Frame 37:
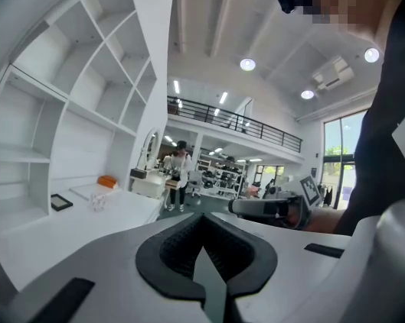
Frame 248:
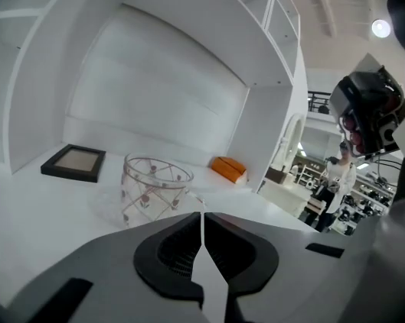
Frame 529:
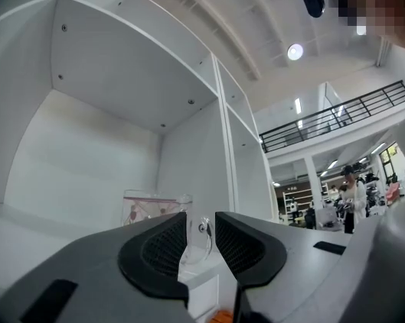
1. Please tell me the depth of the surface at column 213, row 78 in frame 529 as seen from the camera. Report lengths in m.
0.29 m
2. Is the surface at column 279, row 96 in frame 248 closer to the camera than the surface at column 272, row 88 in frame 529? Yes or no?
yes
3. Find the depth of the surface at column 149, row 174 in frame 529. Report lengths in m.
0.32 m
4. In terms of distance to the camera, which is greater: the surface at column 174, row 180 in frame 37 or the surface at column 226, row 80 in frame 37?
the surface at column 226, row 80 in frame 37
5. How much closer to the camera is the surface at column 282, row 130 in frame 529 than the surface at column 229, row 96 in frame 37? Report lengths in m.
1.50 m
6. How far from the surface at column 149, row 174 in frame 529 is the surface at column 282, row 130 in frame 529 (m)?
4.70 m
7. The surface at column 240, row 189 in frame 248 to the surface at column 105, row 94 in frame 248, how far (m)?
0.56 m
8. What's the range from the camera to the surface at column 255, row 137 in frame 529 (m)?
0.42 m
